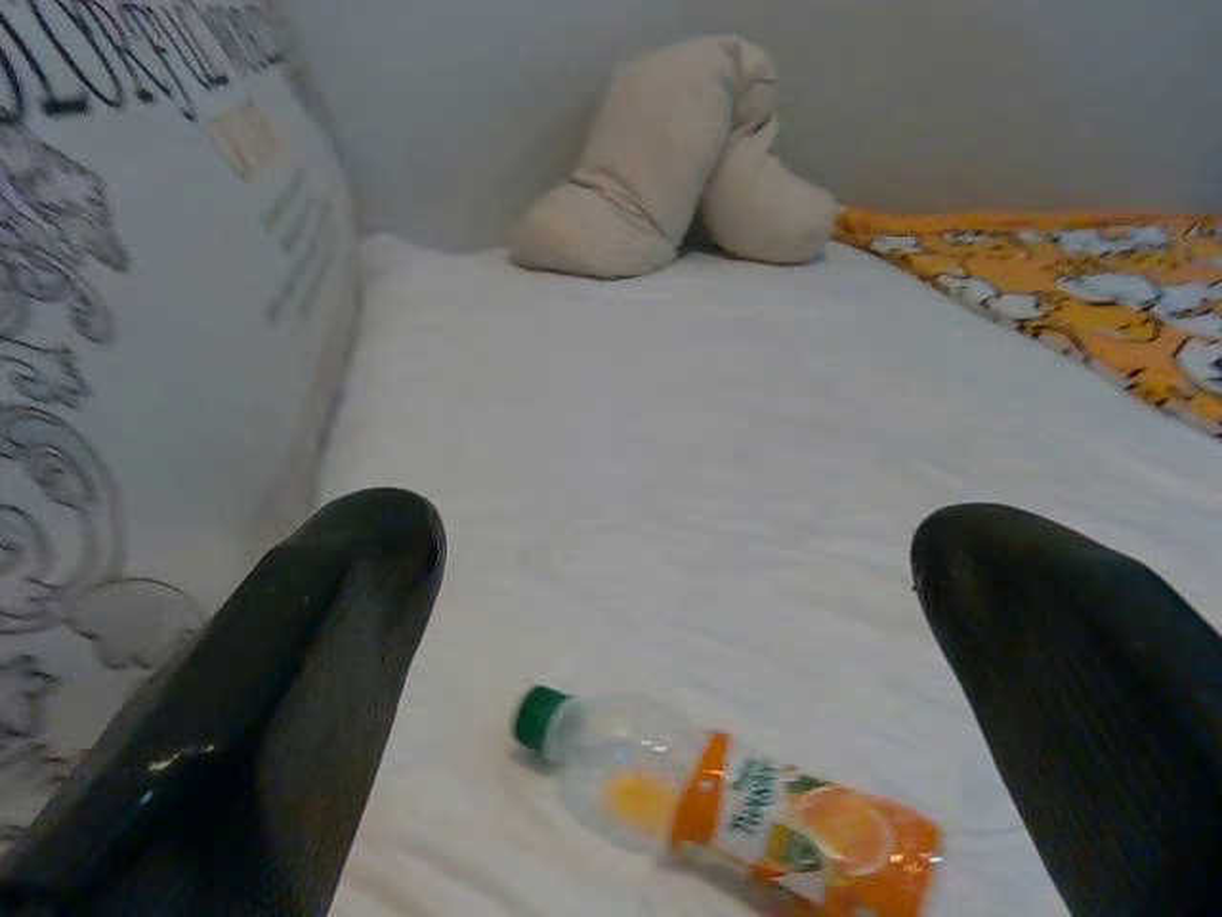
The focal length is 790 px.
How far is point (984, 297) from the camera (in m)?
0.993
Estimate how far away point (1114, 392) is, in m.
0.783
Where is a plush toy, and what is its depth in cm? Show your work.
Location: (676, 151)
Endpoints: (658, 52), (675, 259)
Size in pixels = sqrt((675 - 658)**2 + (259 - 52)**2) = 208 px
Actual size ~ 27.3 cm
Distance = focal length * actual size / size in pixels = 790 * 27.3 / 208 = 103.7 cm
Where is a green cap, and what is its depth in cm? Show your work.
Location: (541, 705)
Endpoints: (523, 743), (551, 689)
Size in pixels = sqrt((551 - 523)**2 + (743 - 689)**2) = 61 px
Actual size ~ 2.7 cm
Distance = focal length * actual size / size in pixels = 790 * 2.7 / 61 = 35.0 cm
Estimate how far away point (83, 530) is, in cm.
24.7
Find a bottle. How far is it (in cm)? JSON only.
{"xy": [659, 784], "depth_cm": 35.4}
